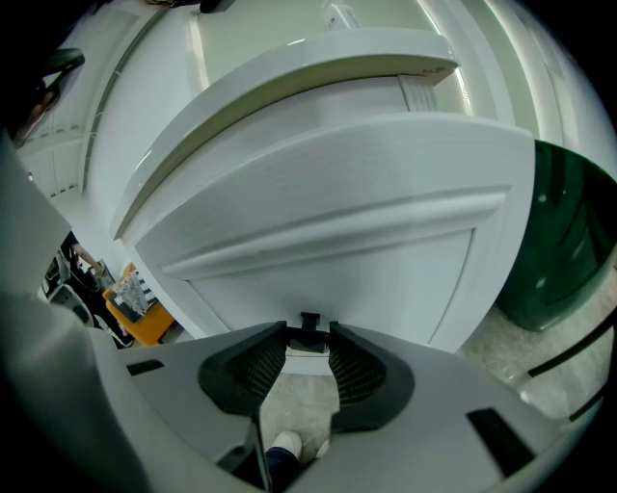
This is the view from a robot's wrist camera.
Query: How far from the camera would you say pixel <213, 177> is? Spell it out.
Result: nineteen centimetres
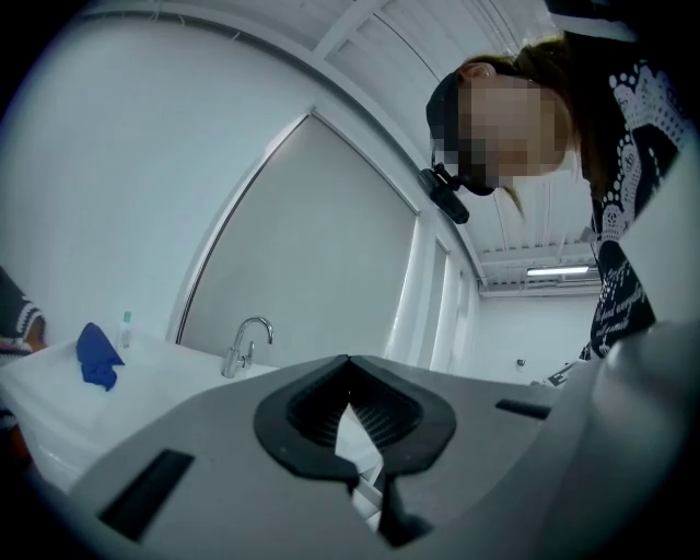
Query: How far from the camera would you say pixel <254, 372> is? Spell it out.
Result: fifty-six centimetres
